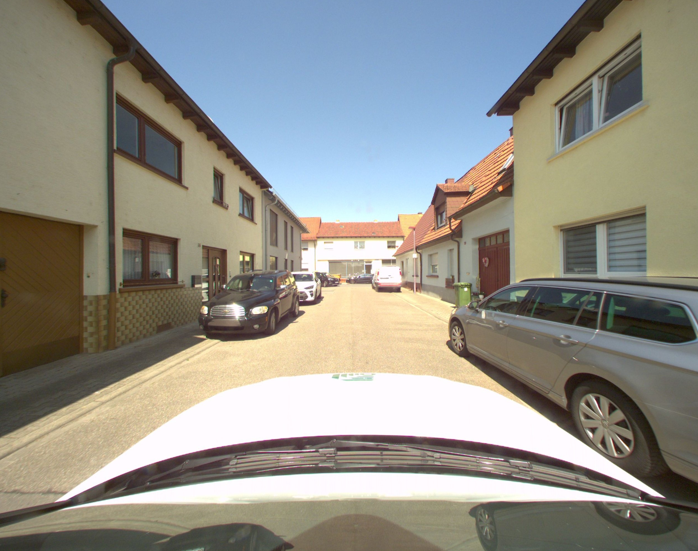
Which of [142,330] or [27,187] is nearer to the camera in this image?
[27,187]

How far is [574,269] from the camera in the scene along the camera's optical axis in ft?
20.4

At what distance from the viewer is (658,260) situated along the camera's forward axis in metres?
4.22

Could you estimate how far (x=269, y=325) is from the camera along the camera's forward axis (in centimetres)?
662

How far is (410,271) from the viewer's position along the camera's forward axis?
21.8m

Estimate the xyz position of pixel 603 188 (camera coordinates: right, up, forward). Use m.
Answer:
(4.84, 1.64, 5.10)

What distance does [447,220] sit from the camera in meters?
14.2

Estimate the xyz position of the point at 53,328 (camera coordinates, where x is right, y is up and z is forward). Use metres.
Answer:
(-5.20, -0.91, 4.78)

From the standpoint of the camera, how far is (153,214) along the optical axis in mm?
6755

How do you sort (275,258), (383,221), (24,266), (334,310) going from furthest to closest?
(383,221) > (275,258) > (334,310) > (24,266)

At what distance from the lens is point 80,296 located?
525cm

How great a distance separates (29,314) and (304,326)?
513cm

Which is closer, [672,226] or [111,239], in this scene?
[672,226]

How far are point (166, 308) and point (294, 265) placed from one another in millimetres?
16455

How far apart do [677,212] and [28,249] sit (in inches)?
396

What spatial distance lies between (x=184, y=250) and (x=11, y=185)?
411 centimetres

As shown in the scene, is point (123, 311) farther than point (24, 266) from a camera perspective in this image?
Yes

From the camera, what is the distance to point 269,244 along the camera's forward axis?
16.3m

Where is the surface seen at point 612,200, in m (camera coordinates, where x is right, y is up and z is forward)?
(4.87, 1.36, 4.95)

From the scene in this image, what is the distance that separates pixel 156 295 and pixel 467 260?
35.4 ft

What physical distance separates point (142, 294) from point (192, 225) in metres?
2.77

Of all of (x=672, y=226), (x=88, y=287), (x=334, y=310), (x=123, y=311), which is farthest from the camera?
(x=334, y=310)

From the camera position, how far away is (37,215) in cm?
423
